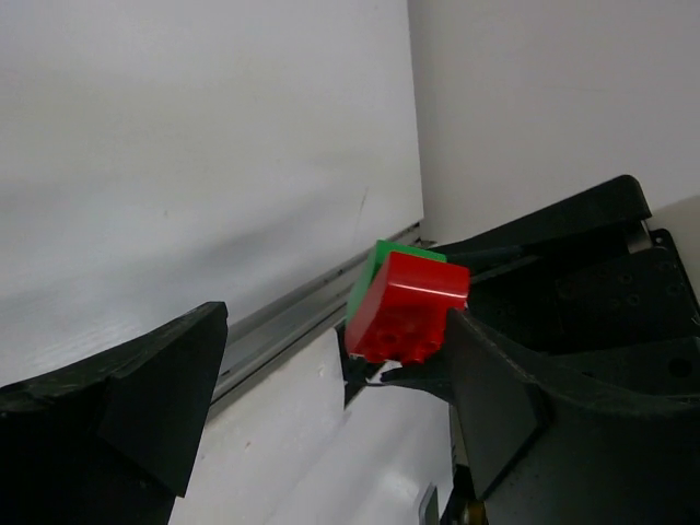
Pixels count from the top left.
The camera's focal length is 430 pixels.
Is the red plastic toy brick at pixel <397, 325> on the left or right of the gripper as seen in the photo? Should be right.
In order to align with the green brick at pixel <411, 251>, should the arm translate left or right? Right!
